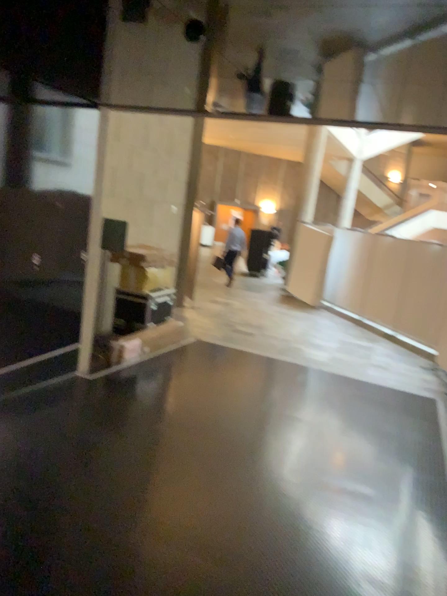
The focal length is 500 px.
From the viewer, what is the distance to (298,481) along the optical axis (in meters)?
3.74

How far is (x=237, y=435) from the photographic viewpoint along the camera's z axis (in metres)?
4.41

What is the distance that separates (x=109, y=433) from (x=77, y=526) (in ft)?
4.20

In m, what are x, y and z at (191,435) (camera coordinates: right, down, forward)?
(-0.29, 1.19, 4.27)

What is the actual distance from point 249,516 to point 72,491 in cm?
114

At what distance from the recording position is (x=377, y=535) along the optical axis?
3180mm

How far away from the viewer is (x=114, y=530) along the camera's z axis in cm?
284

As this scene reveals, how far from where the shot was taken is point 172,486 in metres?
3.42

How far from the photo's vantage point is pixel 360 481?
3.85 m

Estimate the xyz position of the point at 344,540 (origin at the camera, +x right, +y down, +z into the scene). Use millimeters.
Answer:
(745, 1513, 3092)

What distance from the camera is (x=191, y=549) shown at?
2.79 metres

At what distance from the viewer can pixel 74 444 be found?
12.6 ft

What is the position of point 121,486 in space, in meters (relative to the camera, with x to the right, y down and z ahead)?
(-0.69, 1.26, 3.31)

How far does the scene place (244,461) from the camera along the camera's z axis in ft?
13.0
